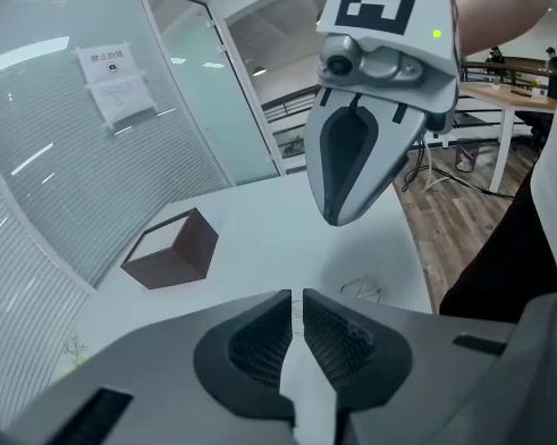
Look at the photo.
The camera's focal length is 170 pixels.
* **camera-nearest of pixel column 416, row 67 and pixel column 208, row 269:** Pixel column 416, row 67
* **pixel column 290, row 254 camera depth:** 30 centimetres
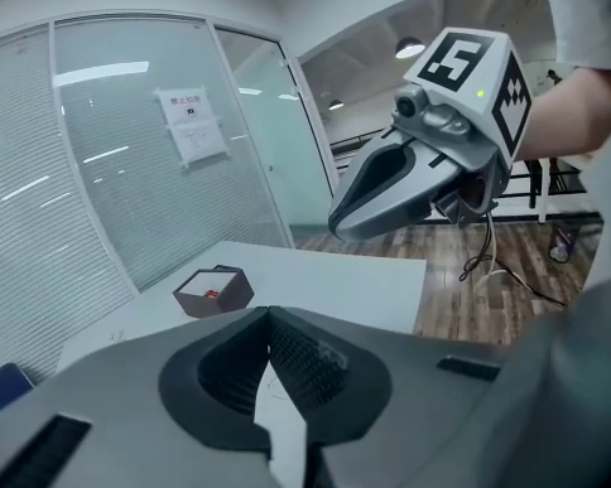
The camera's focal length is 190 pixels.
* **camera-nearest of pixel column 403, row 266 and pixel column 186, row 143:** Pixel column 403, row 266
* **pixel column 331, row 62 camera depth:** 282 centimetres
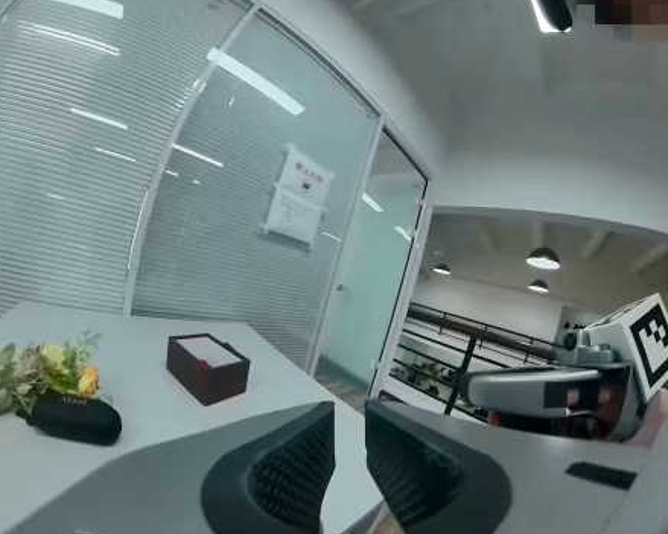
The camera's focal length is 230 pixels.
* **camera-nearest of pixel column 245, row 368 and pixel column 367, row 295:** Pixel column 245, row 368
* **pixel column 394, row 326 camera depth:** 227 centimetres
